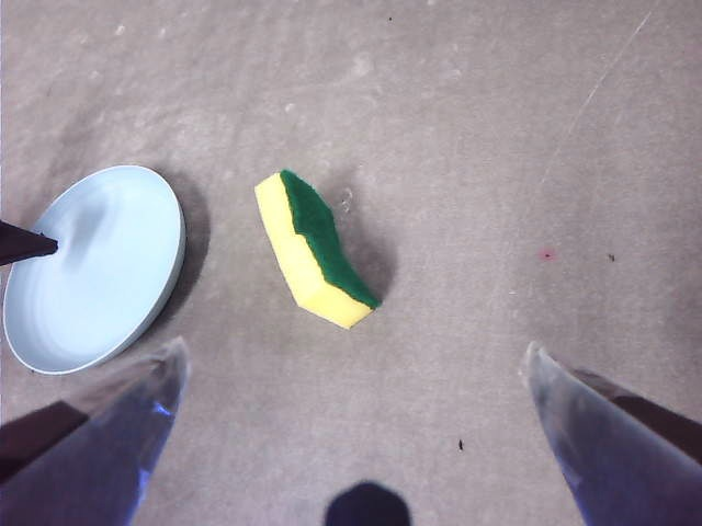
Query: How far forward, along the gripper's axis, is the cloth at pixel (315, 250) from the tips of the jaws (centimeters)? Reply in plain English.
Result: The gripper's remaining advance to be level with the cloth at pixel (315, 250) is 17.9 centimetres.
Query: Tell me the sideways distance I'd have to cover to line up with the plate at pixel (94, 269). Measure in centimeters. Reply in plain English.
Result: To be in line with the plate at pixel (94, 269), the fingertips should slide 24.5 centimetres to the left.
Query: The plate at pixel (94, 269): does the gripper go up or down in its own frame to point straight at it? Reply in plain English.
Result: In the tool frame, pointing straight at the plate at pixel (94, 269) requires the gripper to move down.
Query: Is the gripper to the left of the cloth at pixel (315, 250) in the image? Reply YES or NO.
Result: NO
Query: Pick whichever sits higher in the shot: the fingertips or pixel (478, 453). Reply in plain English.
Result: The fingertips are higher in the shot.
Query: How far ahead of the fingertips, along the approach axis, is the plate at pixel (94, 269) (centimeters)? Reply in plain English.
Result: The approach depth from the fingertips to the plate at pixel (94, 269) is about 31.3 centimetres.
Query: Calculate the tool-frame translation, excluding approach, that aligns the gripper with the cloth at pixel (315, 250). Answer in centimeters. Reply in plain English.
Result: To center the cloth at pixel (315, 250) on the tool axis, the gripper moves 2.8 centimetres to the left and 3.4 centimetres down.
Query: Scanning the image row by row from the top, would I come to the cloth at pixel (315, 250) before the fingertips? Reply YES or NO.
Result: YES.
